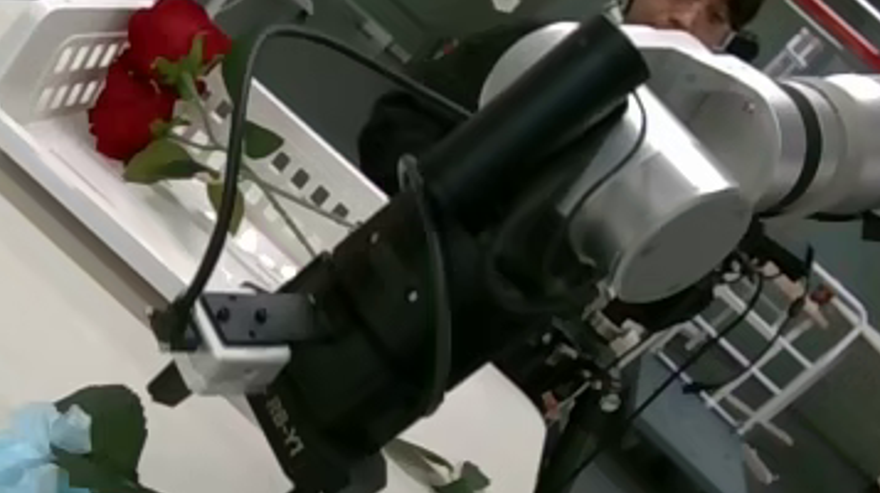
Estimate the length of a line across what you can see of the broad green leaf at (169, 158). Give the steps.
True span ≈ 5.8 cm
Opposite edges: (127, 166), (193, 155)
Span in pixels = sqrt((193 - 127)^2 + (166 - 155)^2) = 67 px
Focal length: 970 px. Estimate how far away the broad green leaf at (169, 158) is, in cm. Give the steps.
Depth = focal length * true span / span in pixels = 970 * 5.8 / 67 = 84.0 cm
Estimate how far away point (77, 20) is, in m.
0.760
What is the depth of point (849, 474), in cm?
490.6
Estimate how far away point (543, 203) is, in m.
0.387
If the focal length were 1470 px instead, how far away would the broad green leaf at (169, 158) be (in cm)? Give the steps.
Depth = focal length * true span / span in pixels = 1470 * 5.8 / 67 = 127.3 cm
